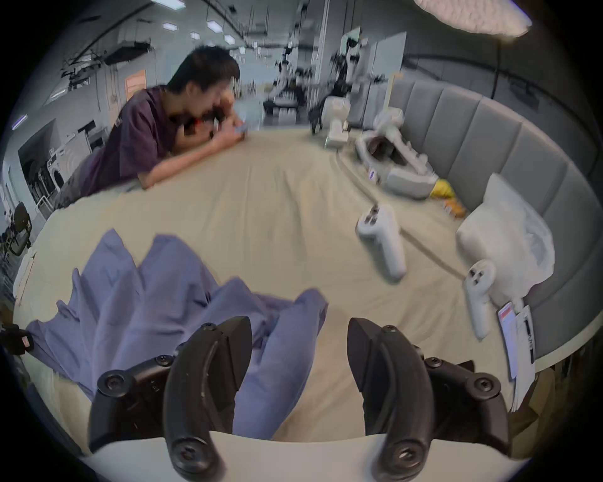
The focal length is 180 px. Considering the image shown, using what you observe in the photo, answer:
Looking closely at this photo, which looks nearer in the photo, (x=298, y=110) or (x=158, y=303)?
(x=158, y=303)

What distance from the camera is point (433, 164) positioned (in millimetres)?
473

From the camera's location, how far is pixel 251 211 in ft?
0.991

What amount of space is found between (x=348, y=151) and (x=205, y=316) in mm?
594

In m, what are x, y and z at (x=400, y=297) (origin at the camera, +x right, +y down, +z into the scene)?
(0.136, 0.078, 0.215)

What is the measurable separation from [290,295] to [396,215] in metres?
0.267

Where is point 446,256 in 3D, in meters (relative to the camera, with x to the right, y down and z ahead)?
(0.277, 0.030, 0.268)

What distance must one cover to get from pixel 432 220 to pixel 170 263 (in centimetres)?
50.2

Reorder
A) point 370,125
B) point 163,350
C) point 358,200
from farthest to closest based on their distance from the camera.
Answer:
point 370,125 > point 358,200 > point 163,350

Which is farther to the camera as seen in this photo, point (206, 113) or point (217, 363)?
point (206, 113)

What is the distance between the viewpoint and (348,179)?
15.87 inches

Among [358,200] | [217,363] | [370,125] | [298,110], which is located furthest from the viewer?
[298,110]

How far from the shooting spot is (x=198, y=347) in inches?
2.43

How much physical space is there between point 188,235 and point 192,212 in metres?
0.061

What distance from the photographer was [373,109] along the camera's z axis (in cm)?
214.9

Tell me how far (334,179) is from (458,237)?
0.320 meters

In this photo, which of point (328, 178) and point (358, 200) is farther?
point (328, 178)

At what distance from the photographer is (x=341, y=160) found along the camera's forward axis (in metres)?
0.478

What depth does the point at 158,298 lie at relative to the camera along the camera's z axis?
174 mm

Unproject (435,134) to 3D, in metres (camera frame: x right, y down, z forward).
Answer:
(0.460, -0.369, 0.427)

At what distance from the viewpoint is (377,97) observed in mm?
1957

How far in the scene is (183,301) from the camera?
180 mm

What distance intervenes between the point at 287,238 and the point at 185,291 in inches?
6.39
